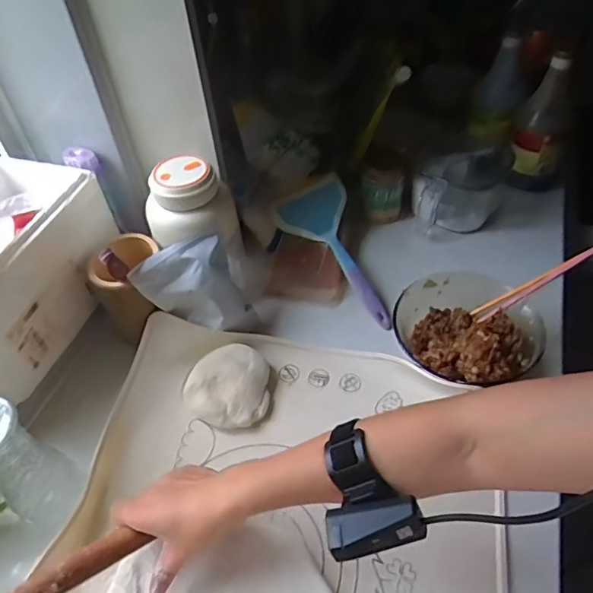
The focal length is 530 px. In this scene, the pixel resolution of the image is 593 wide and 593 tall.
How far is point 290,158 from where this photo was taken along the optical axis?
857 mm

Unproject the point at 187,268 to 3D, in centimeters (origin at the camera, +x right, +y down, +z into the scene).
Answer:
(-13.1, -3.3, 63.8)

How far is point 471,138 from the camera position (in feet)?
3.11

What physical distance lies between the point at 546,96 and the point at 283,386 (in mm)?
643

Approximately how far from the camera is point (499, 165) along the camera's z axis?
35.61 inches

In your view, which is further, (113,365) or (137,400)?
(113,365)

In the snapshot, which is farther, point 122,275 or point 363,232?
point 363,232

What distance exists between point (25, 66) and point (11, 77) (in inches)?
1.20

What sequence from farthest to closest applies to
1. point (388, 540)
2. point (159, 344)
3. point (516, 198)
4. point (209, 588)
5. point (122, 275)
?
1. point (516, 198)
2. point (159, 344)
3. point (122, 275)
4. point (209, 588)
5. point (388, 540)

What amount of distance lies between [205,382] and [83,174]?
0.30 m

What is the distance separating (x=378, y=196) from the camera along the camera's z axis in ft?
2.70

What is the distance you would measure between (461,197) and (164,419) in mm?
547

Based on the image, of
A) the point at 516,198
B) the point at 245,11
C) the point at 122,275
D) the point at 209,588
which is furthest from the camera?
the point at 516,198

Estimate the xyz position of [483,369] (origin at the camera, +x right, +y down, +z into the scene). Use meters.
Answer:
(0.210, 0.081, 0.595)

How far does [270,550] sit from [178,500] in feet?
0.42

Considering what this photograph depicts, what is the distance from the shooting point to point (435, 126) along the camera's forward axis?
3.389 feet

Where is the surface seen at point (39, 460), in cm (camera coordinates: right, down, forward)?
(-24.1, 15.4, 49.7)

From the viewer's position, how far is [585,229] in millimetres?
960

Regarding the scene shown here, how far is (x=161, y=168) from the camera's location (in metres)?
0.66

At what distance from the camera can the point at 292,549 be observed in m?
0.53

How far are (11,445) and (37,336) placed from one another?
0.19 m

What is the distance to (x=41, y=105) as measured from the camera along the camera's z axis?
69.0 centimetres

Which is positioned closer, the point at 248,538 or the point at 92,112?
the point at 248,538
